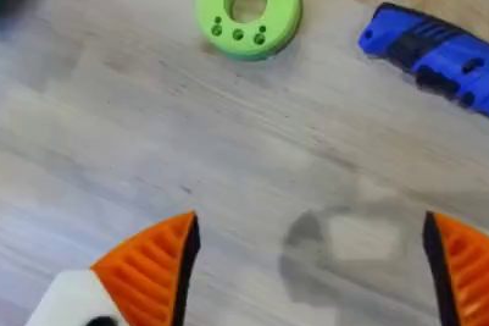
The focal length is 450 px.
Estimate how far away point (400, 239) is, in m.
0.389
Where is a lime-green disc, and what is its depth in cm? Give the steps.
Position in the image: (246, 25)
Edges: (201, 29), (296, 29)
Size in the image = 296 - 201 = 95 px
Real size ~ 8.1 cm
Distance from the camera = focal length * real size / size in the image = 450 * 8.1 / 95 = 38.4 cm
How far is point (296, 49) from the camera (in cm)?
39.4
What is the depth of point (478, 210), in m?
0.381
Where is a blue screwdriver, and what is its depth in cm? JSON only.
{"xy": [488, 82], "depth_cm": 33.8}
